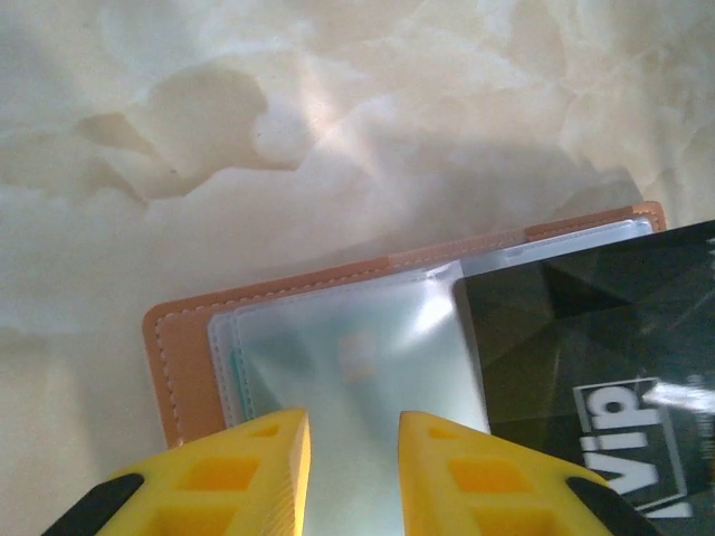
I want to know how far the dark grey card @ (592,357) is from the holder @ (369,336). (Unit: millimetres)
49

Tell me if the dark grey card @ (592,357) is beyond 200 millimeters from the camera. (yes/no)
no

Based on this photo, what's the distance between the spot at (142,307) and the spot at (546,327)? (Unit: millimetres)
89

What depth does the camera see the spot at (398,410) at? (Unit: millimetres)
103

The holder @ (369,336): less than 200 millimeters from camera? (yes/no)
yes

